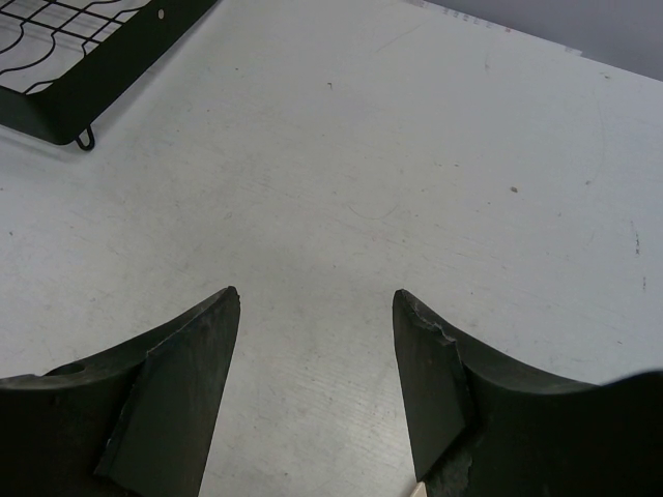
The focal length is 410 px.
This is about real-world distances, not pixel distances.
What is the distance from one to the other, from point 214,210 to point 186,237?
1.27 inches

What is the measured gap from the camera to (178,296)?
30.3 cm

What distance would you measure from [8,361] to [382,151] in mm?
333

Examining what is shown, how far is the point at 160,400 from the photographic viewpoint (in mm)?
83

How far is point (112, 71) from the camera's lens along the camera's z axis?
34.4 centimetres

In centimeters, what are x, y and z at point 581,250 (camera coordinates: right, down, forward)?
(21.1, -0.4, 34.0)

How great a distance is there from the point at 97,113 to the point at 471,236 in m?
0.337

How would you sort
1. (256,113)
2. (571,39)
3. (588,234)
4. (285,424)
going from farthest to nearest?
(571,39)
(256,113)
(588,234)
(285,424)

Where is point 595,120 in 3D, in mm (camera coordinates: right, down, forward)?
(269, -137, 409)

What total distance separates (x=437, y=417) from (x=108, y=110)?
41.3cm

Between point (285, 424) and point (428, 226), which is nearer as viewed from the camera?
point (285, 424)

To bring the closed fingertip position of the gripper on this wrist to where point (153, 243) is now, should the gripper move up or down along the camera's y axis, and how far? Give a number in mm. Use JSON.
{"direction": "up", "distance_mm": 25}

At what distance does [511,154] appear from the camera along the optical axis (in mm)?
382

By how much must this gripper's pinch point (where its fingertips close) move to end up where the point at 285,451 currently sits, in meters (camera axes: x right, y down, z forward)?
(-0.024, 0.111, 0.111)

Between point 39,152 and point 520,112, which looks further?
point 520,112

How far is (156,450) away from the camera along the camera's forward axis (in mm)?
82

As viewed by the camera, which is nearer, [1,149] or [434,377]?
[434,377]

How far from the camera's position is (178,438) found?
0.094 meters

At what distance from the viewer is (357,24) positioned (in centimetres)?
45.7

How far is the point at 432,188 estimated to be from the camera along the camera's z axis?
360 millimetres

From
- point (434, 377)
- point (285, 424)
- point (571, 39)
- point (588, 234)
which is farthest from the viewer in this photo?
point (571, 39)

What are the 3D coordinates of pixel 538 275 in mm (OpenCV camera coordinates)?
(167, 17, 327)

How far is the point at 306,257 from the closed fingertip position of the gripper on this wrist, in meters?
0.175

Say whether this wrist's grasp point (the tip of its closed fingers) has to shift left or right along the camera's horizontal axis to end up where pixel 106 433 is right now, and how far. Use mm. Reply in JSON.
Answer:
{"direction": "left", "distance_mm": 29}

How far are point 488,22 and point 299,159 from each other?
0.311 meters

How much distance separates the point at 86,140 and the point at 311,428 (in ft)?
1.028

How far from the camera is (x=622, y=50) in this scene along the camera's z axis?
0.463 metres
